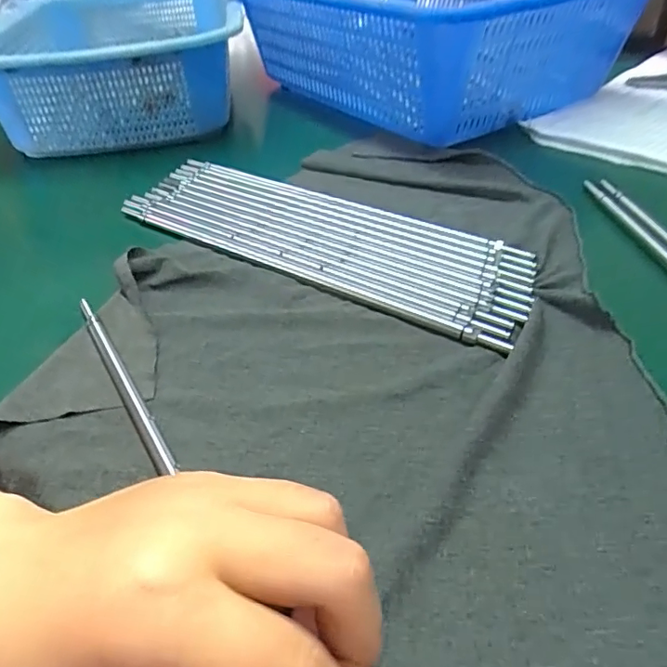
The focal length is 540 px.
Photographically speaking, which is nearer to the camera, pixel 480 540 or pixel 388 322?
pixel 480 540

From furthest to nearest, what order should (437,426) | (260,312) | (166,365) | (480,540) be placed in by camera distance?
(260,312) > (166,365) > (437,426) > (480,540)

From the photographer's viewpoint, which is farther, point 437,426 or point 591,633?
point 437,426

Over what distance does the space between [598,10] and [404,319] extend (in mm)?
302

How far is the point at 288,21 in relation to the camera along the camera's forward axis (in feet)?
1.553

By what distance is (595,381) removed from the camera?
0.806ft

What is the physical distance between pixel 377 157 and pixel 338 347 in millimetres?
222

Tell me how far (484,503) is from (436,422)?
0.039 m

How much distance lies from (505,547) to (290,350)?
13.0 centimetres

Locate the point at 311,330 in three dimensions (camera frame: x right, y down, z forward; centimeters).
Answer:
(-1.2, -0.2, 27.6)

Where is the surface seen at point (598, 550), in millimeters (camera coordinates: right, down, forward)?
(88, 72, 185)

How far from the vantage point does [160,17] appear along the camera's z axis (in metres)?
0.618

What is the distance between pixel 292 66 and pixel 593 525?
0.487 meters

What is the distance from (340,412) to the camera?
0.235 m

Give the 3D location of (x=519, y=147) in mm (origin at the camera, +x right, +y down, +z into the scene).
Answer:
(150, -151, 446)

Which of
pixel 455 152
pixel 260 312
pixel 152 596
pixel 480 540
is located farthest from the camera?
pixel 455 152

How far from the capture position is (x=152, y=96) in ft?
1.393

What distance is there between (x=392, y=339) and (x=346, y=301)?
37mm

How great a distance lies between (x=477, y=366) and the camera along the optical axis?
0.826ft

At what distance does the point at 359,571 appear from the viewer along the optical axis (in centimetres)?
13.3

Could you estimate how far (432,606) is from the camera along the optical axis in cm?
17.3

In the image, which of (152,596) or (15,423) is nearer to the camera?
(152,596)

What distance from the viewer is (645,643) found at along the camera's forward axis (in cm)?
16.4
